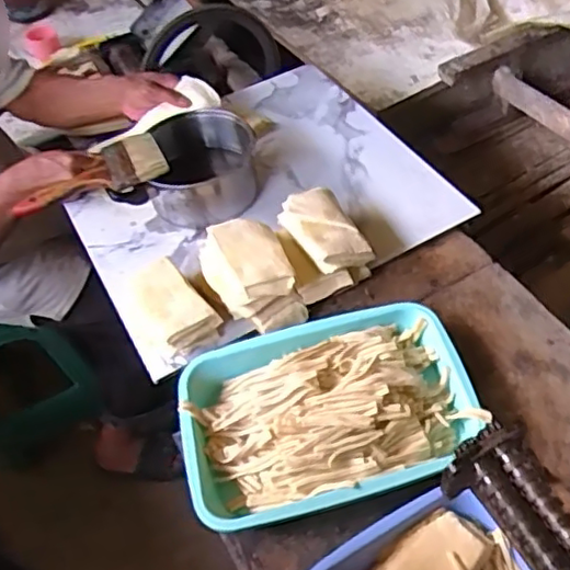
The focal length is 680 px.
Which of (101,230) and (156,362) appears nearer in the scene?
(156,362)

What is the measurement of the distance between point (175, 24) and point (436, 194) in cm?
55.6

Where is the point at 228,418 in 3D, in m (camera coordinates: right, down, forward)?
(-0.060, 0.147, 0.760)

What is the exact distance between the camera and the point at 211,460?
28.81 inches

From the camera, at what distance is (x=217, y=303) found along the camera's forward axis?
0.881 metres

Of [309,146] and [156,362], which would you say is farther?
[309,146]

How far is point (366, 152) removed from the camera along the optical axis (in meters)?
1.068

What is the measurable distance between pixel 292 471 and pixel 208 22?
79.8cm

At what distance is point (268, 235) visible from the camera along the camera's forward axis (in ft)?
2.811

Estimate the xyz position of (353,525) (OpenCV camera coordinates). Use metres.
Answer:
(0.071, 0.242, 0.676)

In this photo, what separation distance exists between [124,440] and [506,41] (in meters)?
1.258

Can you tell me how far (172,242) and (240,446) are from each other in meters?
0.351

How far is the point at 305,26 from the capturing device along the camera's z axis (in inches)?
67.58

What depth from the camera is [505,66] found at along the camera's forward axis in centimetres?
149.4

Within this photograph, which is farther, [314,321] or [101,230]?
[101,230]

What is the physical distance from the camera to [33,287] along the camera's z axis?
132.9cm

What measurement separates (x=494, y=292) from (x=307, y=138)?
423mm

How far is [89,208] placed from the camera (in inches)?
41.76

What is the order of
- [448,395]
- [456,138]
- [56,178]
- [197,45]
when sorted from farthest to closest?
[456,138] → [197,45] → [56,178] → [448,395]

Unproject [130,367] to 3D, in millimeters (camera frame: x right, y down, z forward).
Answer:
(-327, 180, 1518)

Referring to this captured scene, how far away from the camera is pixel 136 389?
1.558 metres

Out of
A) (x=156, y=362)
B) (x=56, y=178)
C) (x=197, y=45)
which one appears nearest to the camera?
(x=156, y=362)

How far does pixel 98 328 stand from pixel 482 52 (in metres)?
0.994
